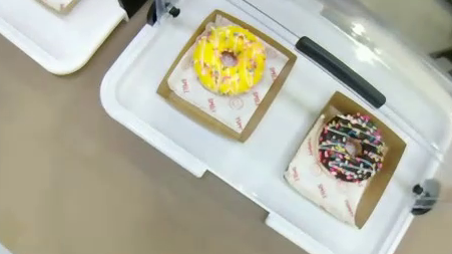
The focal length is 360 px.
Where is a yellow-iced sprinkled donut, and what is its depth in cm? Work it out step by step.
Pixel: (230, 56)
Endpoints: (193, 60), (265, 60)
Size in the image = 265 − 193 = 72 px
Actual size ≈ 9.1 cm
Distance from the camera = focal length × actual size / size in the image = 360 × 9.1 / 72 = 45.5 cm
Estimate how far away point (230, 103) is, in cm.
46.9
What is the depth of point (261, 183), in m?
0.473
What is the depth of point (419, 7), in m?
1.535
